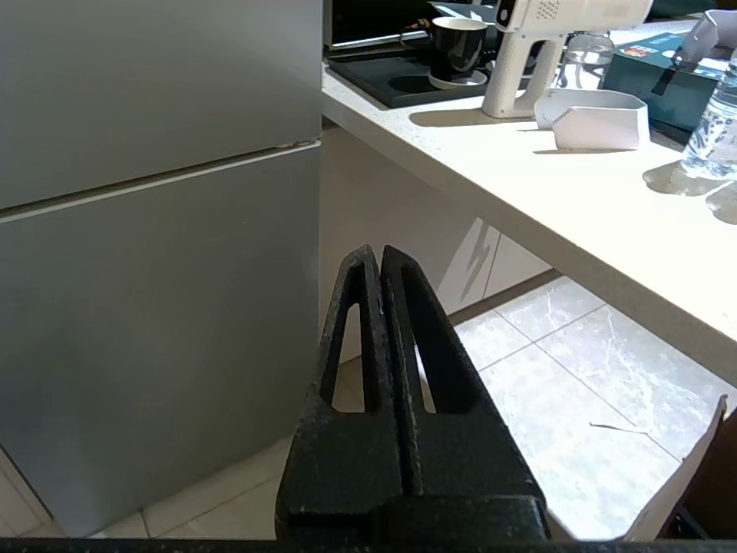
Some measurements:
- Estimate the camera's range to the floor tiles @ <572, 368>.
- From where the picture was taken, the floor tiles @ <572, 368> is about 155.1 centimetres away.
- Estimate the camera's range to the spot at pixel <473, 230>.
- From where the picture was taken, the spot at pixel <473, 230> is about 136.7 centimetres away.
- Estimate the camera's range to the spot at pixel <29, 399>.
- From where the picture was taken, the spot at pixel <29, 399> is about 76.2 centimetres away.
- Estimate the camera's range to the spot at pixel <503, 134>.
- From where the picture was taken, the spot at pixel <503, 134> is about 74.7 centimetres away.
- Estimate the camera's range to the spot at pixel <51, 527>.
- From where the picture was taken, the spot at pixel <51, 527> is about 102.1 centimetres away.
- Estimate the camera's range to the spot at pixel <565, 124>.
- From where the picture was taken, the spot at pixel <565, 124> is about 71.9 centimetres away.
